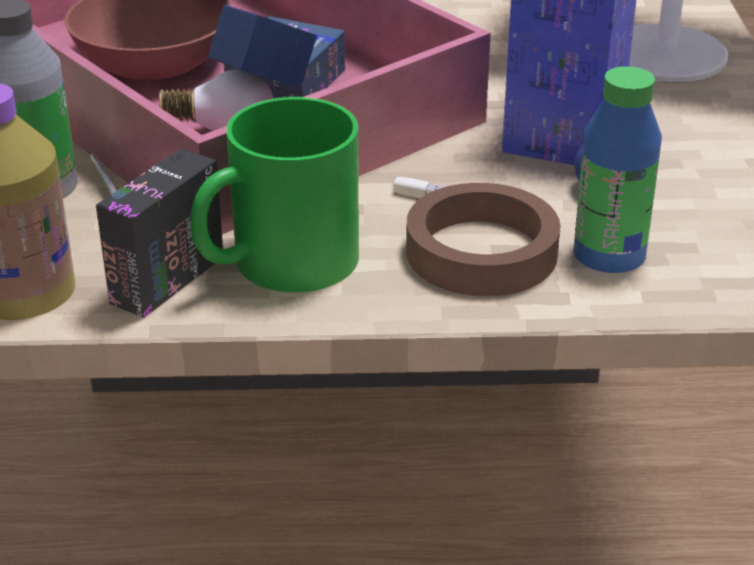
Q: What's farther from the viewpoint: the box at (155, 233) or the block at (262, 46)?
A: The block
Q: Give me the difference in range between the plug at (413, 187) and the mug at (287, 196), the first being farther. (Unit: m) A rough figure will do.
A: 0.13 m
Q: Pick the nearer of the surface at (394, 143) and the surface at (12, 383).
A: The surface at (394, 143)
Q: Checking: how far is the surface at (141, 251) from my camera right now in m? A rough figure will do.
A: 0.83 m
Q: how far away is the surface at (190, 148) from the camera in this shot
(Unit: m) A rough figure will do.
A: 0.89 m
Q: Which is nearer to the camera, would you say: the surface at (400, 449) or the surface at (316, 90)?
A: The surface at (316, 90)
